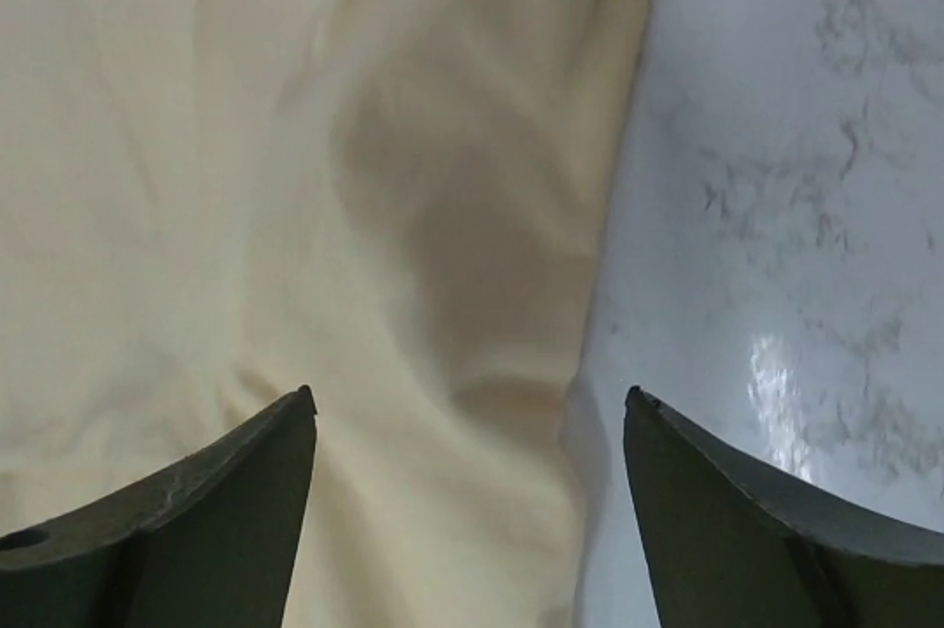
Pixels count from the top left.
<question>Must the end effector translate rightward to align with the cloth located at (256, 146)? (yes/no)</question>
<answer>No</answer>
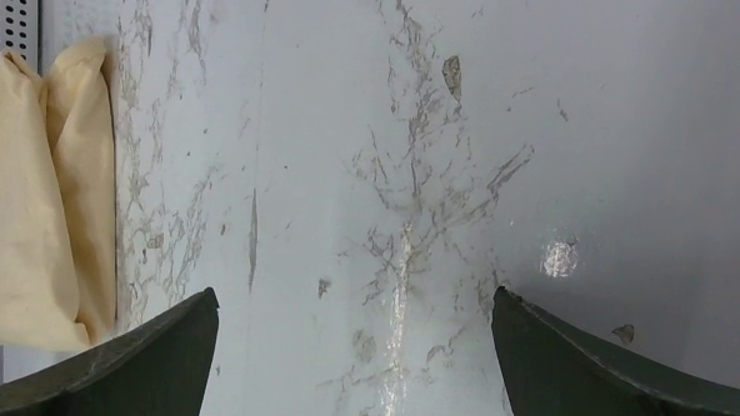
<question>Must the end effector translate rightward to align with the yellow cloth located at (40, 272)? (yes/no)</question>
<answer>No</answer>
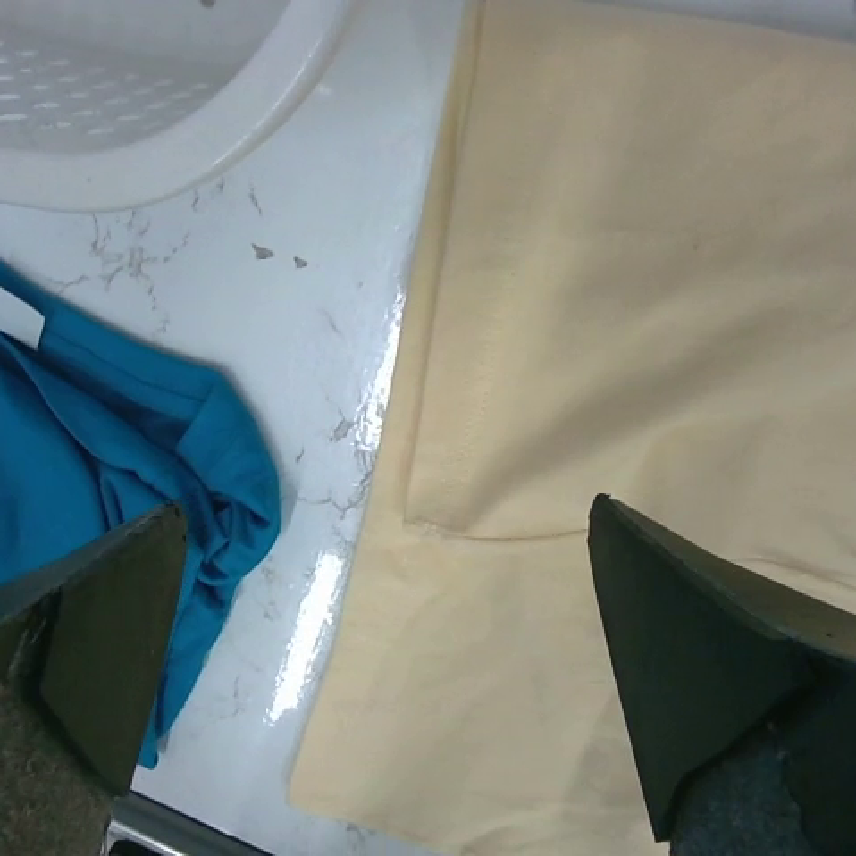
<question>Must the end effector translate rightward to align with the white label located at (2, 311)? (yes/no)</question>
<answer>No</answer>
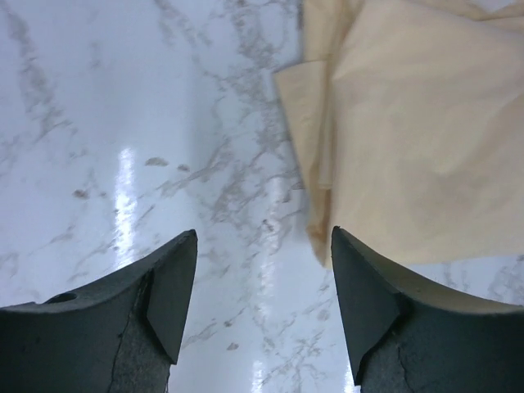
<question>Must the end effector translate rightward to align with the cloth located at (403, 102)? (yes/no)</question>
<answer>Yes</answer>
